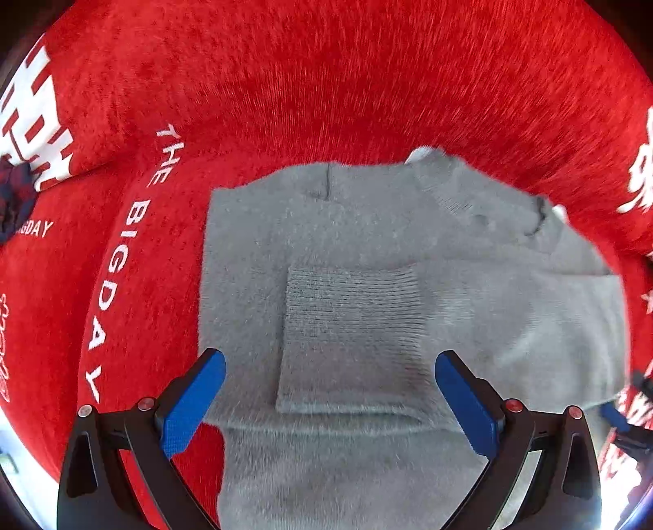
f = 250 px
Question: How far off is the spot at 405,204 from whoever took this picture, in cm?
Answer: ~16.8 centimetres

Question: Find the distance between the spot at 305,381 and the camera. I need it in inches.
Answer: ~4.9 inches

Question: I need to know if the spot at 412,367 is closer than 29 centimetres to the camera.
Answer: Yes

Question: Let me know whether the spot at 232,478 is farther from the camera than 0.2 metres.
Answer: No

